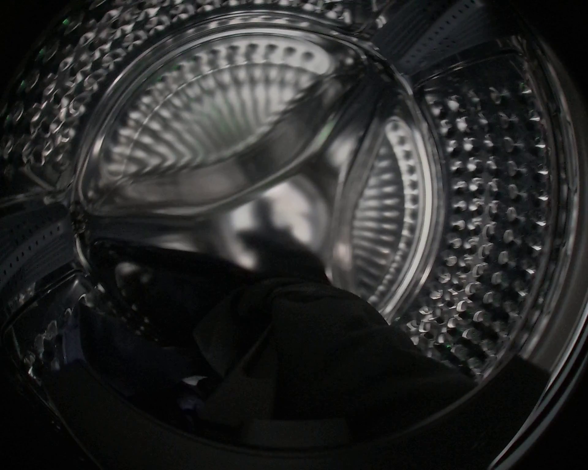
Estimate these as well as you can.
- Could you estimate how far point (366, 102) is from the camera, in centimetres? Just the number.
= 11.9
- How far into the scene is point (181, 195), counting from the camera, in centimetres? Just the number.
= 10.7
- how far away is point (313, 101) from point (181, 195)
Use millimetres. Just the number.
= 130
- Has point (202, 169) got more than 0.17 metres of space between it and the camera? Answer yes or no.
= no
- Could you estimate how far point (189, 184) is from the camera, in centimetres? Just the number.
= 10.6
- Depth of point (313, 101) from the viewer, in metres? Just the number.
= 0.107
